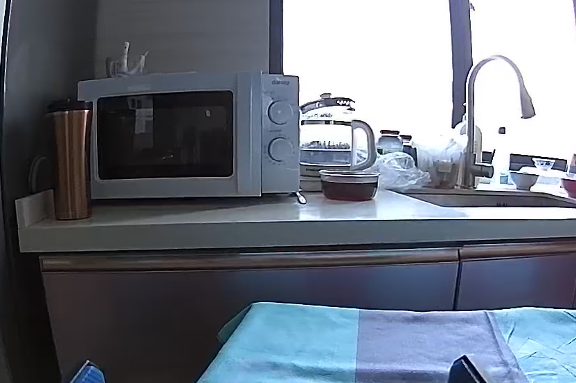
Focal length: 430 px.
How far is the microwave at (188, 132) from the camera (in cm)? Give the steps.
Physical size: about 24.0 cm
Opposite edges: (187, 72), (190, 196)
Size in the image = sqrt((190 - 187)^2 + (196 - 72)^2) = 124 px
Distance from the camera = focal length * physical size / size in the image = 430 * 24.0 / 124 = 83.2 cm
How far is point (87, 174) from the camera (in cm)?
67.7
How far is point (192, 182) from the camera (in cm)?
80.6
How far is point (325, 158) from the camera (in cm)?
109.0
